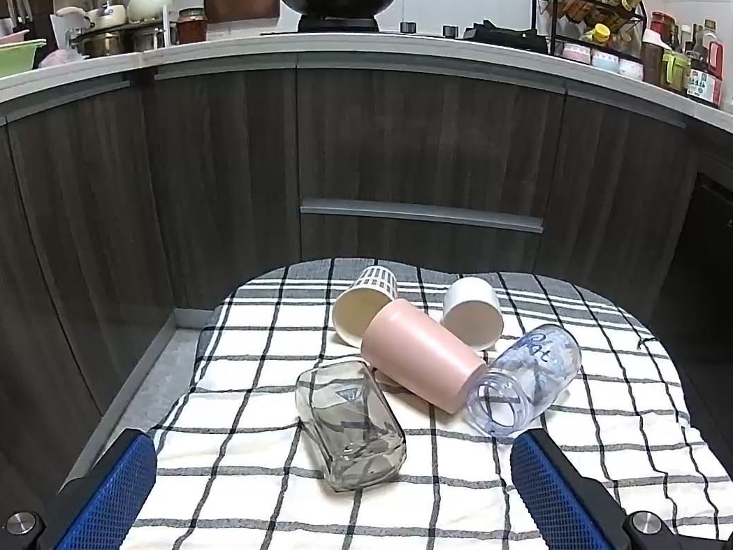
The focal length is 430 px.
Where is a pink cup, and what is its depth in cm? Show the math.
Pixel: (406, 342)
Edges: (372, 320), (467, 388)
Size in pixels = √((467 - 372)² + (388 - 320)²) = 117 px
True size ≈ 10.9 cm
Distance from the camera = focal length · true size / size in pixels = 430 · 10.9 / 117 = 40.1 cm
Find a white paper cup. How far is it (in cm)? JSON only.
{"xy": [472, 314], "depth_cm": 43.9}
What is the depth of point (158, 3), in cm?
104.1
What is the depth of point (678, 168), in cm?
77.6
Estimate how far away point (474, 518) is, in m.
0.294
